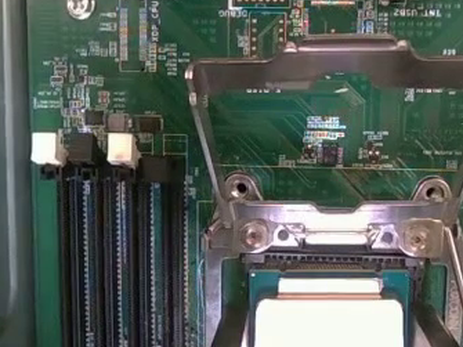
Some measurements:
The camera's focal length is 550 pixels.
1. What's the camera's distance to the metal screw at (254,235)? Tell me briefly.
From where the picture was taken, the metal screw at (254,235) is about 15.4 cm away.
